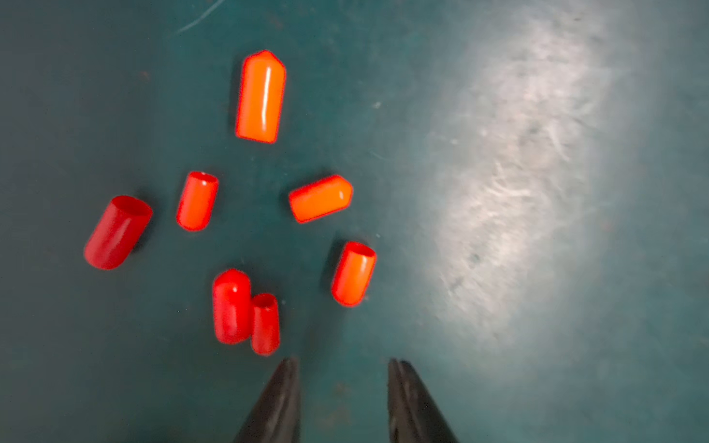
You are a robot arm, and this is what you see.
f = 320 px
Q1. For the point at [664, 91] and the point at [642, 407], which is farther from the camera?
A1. The point at [642, 407]

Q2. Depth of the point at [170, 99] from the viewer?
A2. 3.9 inches

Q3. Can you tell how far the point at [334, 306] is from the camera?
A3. 4.8 inches

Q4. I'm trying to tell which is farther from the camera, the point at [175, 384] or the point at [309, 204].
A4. The point at [175, 384]

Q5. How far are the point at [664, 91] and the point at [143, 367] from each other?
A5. 8.0 inches

